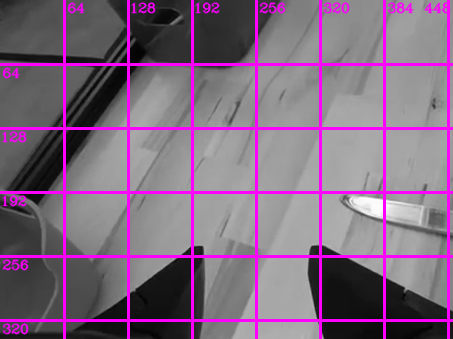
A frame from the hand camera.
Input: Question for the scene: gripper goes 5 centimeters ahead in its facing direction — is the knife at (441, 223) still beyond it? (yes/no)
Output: yes
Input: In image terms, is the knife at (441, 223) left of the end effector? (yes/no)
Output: no
